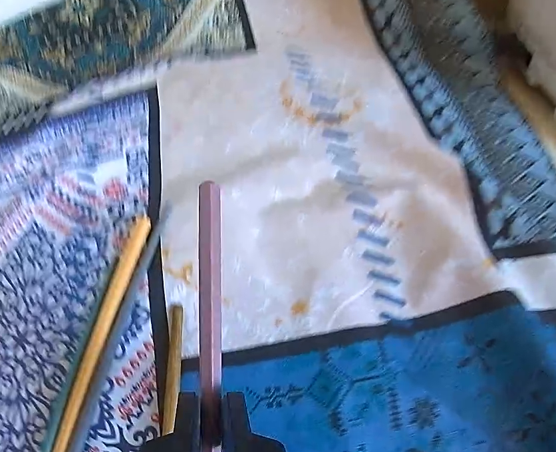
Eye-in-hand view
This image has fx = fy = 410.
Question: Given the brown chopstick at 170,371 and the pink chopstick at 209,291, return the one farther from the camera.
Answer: brown chopstick

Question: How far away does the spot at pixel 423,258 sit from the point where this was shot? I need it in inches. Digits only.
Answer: 7.2

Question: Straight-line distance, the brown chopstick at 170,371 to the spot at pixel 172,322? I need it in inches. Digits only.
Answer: 0.9

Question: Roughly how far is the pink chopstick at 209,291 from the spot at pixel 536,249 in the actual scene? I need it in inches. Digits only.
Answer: 6.5

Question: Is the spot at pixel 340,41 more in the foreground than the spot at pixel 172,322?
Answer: no

